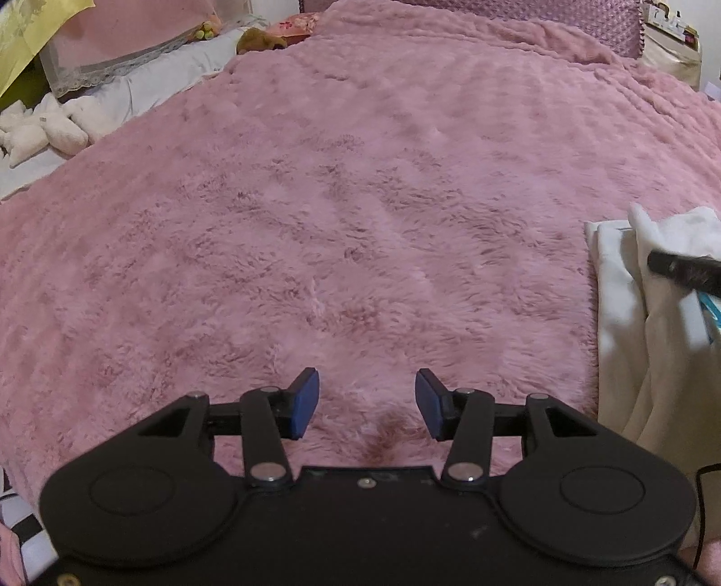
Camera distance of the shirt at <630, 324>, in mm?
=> 201
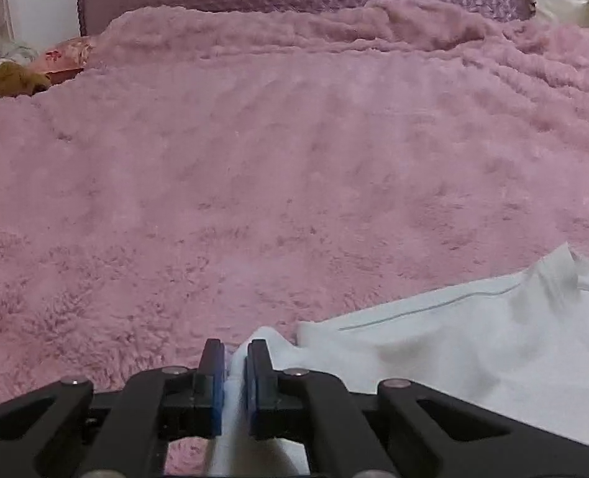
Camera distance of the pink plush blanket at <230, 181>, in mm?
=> 474
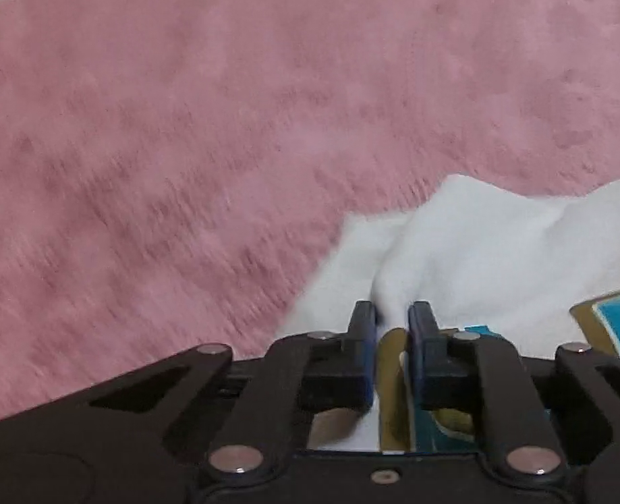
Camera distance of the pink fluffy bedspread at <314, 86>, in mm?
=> 367
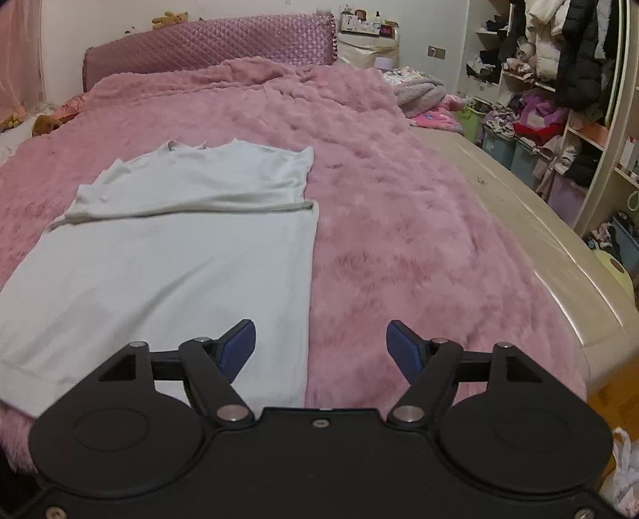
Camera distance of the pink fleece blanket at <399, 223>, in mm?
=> 354
